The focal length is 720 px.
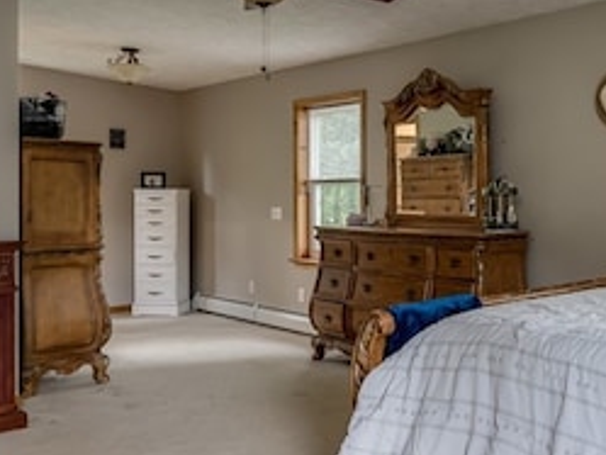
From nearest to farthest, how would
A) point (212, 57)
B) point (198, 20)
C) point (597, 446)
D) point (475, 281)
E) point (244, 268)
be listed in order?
point (597, 446) < point (475, 281) < point (198, 20) < point (212, 57) < point (244, 268)

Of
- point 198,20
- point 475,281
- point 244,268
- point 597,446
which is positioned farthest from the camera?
point 244,268

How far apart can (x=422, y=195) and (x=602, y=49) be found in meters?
1.79

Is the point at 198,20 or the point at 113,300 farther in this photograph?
the point at 113,300

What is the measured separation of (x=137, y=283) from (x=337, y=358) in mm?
3271

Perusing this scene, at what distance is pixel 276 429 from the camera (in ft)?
13.5

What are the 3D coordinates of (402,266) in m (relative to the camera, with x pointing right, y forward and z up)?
(0.72, 5.09, -0.27)

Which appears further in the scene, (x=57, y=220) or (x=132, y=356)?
(x=132, y=356)

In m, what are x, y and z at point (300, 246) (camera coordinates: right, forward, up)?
(0.03, 7.07, -0.18)

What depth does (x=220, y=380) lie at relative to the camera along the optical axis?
529 centimetres

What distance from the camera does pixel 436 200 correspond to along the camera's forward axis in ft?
17.7

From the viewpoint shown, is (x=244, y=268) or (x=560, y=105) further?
(x=244, y=268)

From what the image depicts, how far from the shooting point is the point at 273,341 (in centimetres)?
665

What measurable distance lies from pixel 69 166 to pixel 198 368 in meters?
1.70

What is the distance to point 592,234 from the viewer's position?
4463 mm

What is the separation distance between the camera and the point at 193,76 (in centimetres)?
776

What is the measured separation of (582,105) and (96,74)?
17.4ft

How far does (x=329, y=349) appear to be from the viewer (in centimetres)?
603

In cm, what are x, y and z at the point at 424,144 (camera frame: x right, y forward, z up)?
(96, 556, 65)

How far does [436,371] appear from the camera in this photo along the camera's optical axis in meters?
2.37

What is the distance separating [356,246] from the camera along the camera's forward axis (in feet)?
18.2

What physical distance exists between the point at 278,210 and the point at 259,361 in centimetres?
191

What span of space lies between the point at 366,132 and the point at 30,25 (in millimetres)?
2633
